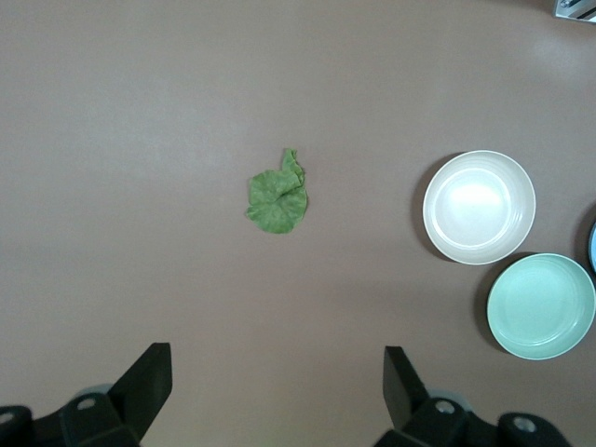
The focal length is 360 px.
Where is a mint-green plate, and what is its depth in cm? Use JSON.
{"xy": [541, 309], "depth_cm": 65.8}
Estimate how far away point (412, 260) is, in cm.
65.1
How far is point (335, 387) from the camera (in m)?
0.675
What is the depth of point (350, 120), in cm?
62.0
